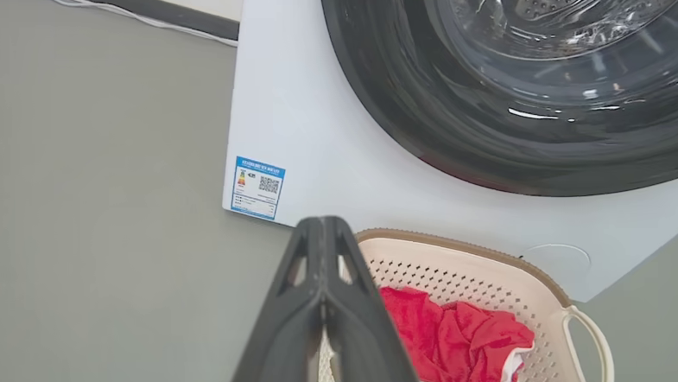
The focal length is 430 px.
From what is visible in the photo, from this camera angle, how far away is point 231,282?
0.577 m

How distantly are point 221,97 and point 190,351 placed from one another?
1.655 feet

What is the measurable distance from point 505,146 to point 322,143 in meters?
0.209

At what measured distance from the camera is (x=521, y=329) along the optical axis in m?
0.510

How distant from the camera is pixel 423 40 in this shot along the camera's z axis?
1.338 ft

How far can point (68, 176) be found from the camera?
0.628 meters

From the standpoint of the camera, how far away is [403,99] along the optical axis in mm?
439

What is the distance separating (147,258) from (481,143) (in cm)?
45.2

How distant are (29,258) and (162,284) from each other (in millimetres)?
172

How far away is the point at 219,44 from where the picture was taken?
0.977 metres

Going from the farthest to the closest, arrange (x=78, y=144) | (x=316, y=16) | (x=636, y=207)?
(x=78, y=144) → (x=636, y=207) → (x=316, y=16)

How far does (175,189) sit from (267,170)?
18.7 centimetres

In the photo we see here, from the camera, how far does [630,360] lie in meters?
0.640

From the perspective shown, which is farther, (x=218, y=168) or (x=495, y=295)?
(x=218, y=168)

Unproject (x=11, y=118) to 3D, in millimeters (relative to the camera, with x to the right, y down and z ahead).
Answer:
(-549, -120, 677)

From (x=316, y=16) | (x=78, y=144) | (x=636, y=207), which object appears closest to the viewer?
(x=316, y=16)

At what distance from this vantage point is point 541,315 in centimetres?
54.0

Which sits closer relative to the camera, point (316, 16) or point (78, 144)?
point (316, 16)

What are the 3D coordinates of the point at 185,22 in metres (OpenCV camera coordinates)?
(-0.385, -0.422, 1.020)

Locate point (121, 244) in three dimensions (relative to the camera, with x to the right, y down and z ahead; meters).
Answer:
(-0.300, 0.073, 0.577)

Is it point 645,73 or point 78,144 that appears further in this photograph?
point 78,144

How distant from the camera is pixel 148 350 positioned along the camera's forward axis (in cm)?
49.3

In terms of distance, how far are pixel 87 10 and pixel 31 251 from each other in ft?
2.241
